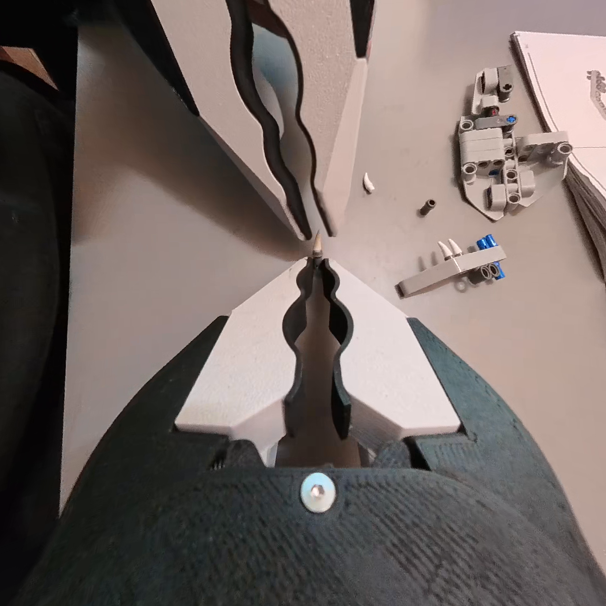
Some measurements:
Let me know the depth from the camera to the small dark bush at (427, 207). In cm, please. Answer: around 15.9 cm
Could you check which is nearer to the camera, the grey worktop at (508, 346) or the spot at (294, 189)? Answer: the spot at (294, 189)
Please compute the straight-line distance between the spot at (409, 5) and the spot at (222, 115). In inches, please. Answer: around 8.3 in
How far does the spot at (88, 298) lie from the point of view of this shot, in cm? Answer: around 14.4 cm
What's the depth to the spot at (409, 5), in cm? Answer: around 20.2 cm
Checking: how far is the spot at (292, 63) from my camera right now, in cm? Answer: around 18.1 cm
